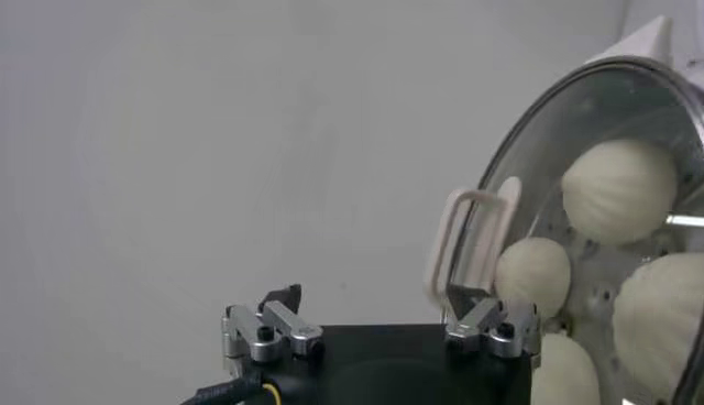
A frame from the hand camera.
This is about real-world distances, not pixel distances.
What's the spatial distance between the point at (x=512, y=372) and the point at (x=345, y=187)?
44.7 centimeters

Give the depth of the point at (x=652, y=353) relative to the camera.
17.3 centimeters

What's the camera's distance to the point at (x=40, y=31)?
53.2 centimeters

